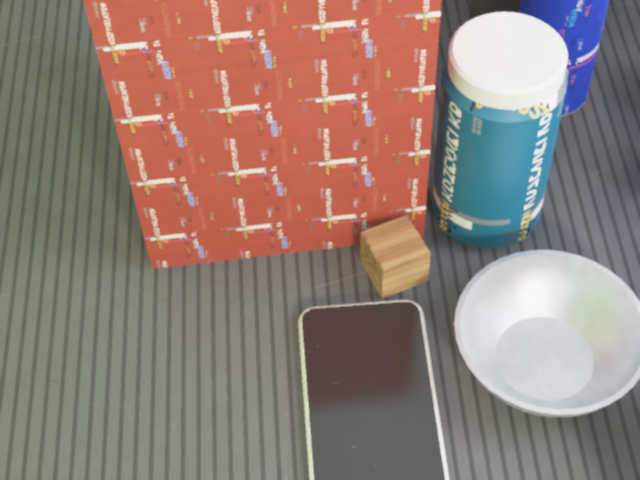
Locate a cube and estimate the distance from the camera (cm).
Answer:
(394, 256), 65.0 cm

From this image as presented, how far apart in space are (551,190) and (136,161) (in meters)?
0.27

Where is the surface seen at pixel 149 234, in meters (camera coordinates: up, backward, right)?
(0.003, -0.659, -0.100)

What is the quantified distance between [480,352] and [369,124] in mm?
143

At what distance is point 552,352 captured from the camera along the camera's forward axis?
0.64 meters

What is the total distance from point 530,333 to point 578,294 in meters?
0.04

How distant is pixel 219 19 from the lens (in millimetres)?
535

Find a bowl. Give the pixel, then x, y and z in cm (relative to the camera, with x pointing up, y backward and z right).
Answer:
[550,333], at (-5.4, -64.7, 13.3)

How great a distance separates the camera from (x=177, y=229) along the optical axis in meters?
0.66

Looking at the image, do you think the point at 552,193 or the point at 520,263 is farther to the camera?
the point at 552,193

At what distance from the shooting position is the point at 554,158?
731 mm

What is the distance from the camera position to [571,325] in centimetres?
64.9

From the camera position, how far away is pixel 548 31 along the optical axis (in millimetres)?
604

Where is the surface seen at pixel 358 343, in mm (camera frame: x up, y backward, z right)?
(-59, -641, 22)

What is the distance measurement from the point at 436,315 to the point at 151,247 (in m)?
0.17

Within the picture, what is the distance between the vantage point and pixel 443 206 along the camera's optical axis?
67.5 centimetres

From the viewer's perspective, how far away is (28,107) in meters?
0.77

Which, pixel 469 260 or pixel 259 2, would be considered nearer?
pixel 259 2

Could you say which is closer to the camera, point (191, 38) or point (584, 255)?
point (191, 38)
